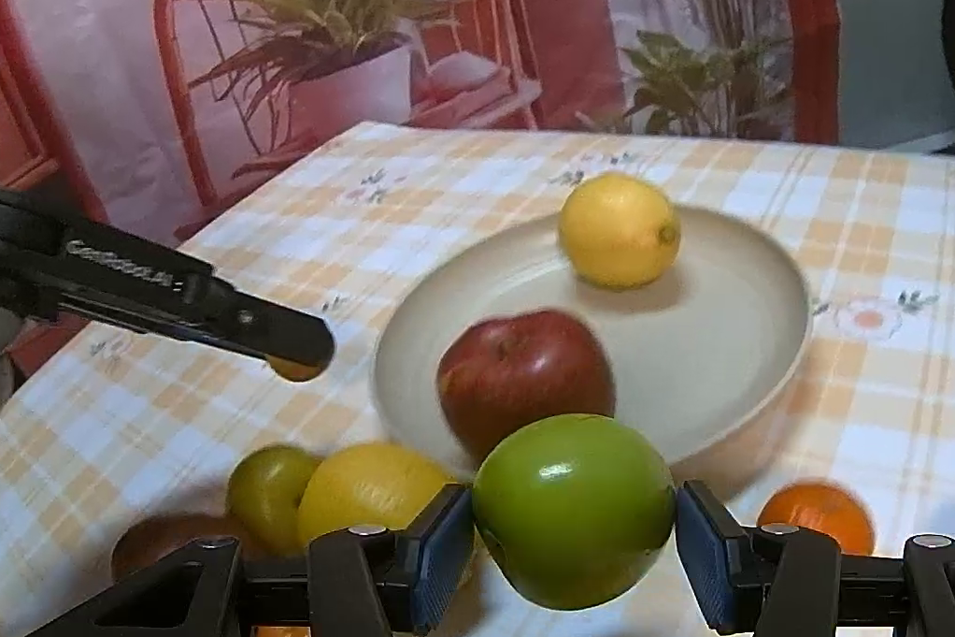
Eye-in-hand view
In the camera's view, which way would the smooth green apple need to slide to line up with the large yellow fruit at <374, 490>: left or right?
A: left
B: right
A

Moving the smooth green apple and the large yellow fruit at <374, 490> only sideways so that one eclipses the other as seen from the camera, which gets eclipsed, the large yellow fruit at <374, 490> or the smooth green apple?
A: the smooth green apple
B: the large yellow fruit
B

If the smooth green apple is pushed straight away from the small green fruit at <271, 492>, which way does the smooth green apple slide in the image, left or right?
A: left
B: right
B

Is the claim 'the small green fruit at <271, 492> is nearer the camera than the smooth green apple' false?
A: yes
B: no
A

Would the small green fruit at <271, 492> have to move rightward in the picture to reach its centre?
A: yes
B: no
A

